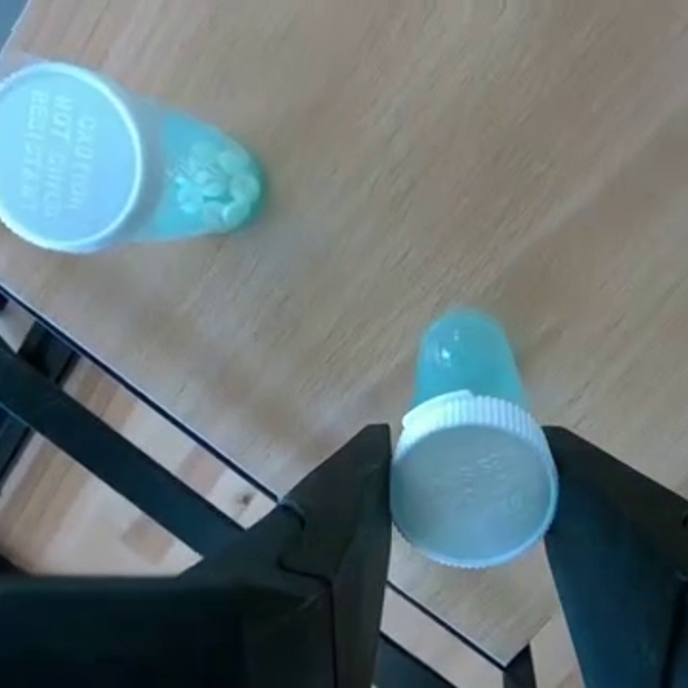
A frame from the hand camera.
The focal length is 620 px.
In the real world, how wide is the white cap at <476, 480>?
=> 23 millimeters
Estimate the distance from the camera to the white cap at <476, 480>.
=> 87 millimeters
